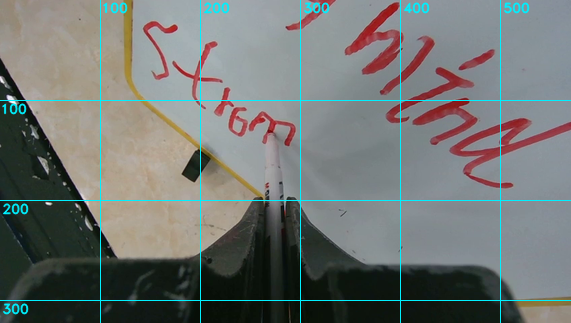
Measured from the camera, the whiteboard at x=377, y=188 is 17.2 centimeters away.
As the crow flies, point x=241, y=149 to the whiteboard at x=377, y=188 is 9.8 centimeters.
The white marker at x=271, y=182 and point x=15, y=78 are 26.4 centimeters apart.
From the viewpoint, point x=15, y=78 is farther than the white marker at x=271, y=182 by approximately 10.2 centimeters.
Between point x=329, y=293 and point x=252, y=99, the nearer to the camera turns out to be point x=329, y=293.
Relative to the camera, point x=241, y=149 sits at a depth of 21.1 centimeters.
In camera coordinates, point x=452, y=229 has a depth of 16.5 centimeters.
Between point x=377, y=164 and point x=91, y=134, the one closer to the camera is point x=377, y=164.
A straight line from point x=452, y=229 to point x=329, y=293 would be 16.3 centimeters long.
